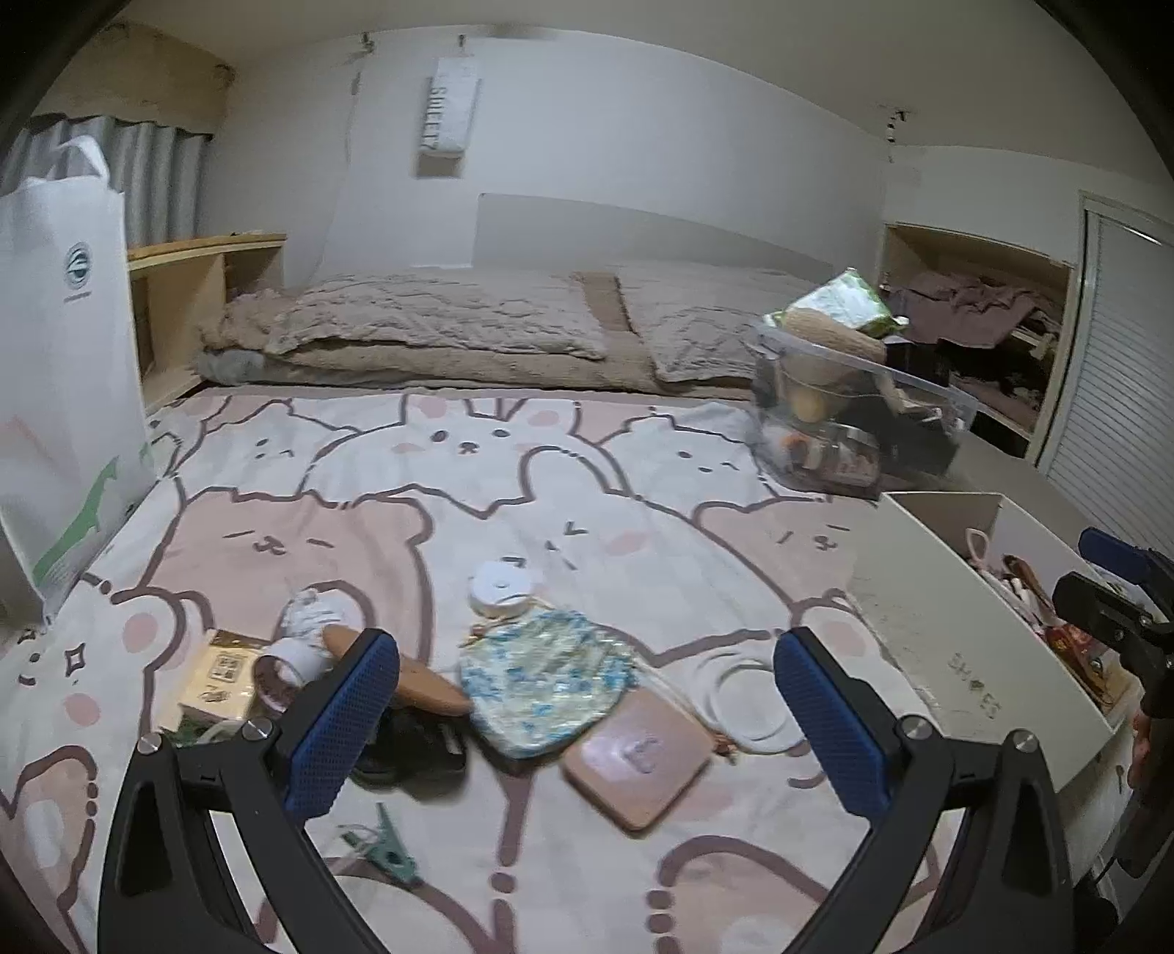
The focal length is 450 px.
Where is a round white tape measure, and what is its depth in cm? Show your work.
Position in the image: (500, 588)
Edge pixels: (469, 589), (536, 589)
Span in pixels = 536 − 469 = 67 px
Physical span ≈ 5.3 cm
Distance from the camera = focal length × physical span / span in pixels = 450 × 5.3 / 67 = 35.6 cm
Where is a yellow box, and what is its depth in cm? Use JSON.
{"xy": [221, 671], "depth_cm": 20.6}
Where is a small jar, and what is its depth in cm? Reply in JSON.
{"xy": [290, 663], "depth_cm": 21.1}
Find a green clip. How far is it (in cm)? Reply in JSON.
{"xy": [384, 843], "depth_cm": 16.5}
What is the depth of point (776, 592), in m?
0.386
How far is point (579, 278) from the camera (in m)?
1.063
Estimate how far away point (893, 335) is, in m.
0.501
